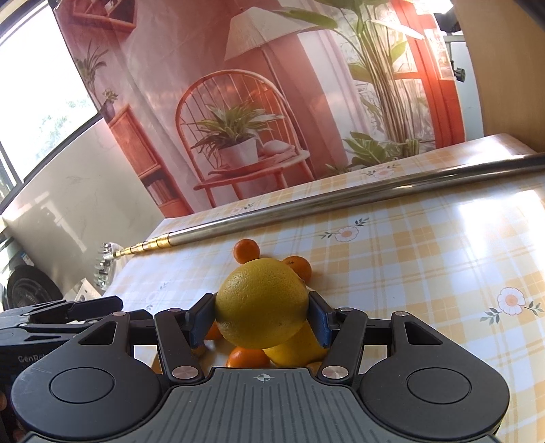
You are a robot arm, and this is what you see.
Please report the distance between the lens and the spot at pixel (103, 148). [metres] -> About 1.082 metres
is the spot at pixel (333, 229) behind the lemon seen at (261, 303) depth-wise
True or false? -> True
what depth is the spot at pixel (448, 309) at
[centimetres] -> About 16.9 centimetres
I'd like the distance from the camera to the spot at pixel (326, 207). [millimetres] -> About 357 millimetres
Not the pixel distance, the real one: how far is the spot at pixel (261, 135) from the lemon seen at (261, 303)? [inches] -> About 28.5 inches
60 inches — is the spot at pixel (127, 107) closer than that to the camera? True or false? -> True
